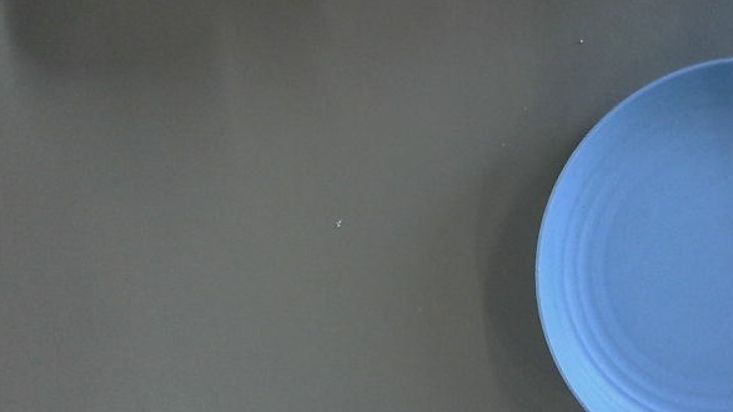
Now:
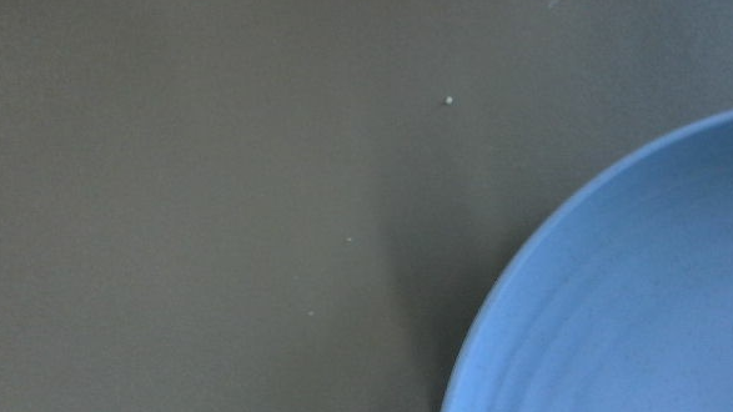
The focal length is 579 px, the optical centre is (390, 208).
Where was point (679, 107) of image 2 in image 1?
out of view
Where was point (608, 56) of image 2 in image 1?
out of view
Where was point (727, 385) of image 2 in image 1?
out of view
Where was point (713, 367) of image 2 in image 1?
out of view
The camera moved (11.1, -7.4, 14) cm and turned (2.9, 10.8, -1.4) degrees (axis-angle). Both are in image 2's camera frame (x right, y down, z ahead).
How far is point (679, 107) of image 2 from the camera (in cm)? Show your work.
In image 1: out of view, so can't triangulate
Depth ≈ 24.3 cm
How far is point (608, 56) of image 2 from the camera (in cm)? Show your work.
In image 1: out of view, so can't triangulate
Depth ≈ 23.8 cm
